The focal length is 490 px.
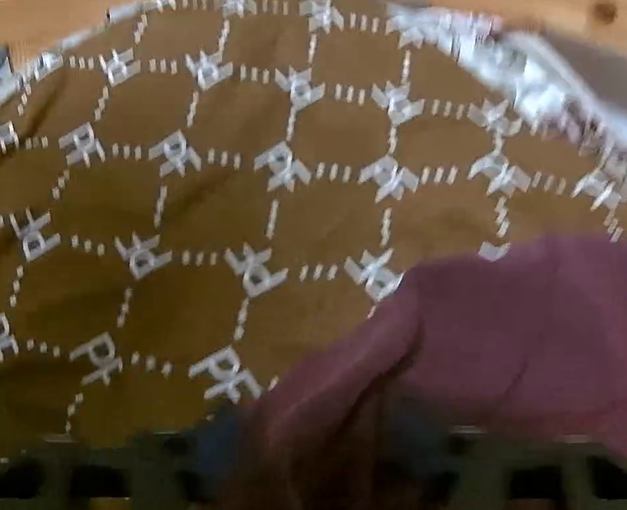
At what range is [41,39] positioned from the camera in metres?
0.429

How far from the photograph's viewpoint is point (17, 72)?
37.6 cm

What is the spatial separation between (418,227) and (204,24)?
0.758ft

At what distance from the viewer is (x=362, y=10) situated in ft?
1.232

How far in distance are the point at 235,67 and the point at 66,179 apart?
145mm

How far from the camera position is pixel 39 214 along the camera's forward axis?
0.282 m

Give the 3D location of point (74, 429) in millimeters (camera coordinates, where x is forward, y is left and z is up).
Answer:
(216, 121, -86)

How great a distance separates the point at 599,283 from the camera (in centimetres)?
21.1

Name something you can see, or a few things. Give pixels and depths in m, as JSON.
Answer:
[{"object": "maroon garment", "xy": [576, 337], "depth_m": 0.205}]

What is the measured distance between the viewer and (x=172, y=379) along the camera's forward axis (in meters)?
0.243

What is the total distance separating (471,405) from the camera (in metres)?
0.203

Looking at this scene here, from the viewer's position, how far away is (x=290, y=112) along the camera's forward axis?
0.341m

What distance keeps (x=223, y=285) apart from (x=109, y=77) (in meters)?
0.190

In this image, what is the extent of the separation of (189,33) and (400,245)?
0.763 feet

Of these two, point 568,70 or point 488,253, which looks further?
point 568,70

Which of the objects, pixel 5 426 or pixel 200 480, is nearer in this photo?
pixel 200 480

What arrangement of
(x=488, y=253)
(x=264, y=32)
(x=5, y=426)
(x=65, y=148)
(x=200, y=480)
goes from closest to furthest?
(x=200, y=480) → (x=5, y=426) → (x=488, y=253) → (x=65, y=148) → (x=264, y=32)

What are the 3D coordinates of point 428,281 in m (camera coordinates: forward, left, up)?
(0.249, -0.059, -0.013)
